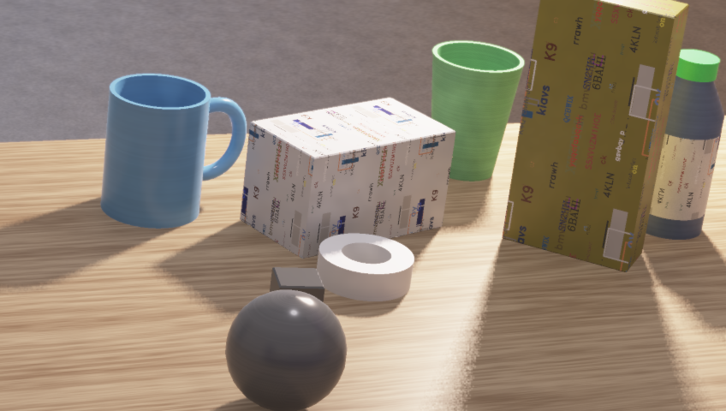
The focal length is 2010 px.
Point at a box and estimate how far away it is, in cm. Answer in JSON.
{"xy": [594, 127], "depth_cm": 131.8}
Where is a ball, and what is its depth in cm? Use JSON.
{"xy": [286, 350], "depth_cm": 107.1}
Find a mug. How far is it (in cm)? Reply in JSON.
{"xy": [162, 149], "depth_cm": 129.5}
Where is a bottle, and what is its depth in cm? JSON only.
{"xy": [687, 150], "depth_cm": 137.9}
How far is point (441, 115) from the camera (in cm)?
144.6
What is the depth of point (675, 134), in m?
1.377
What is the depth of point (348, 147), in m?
1.295
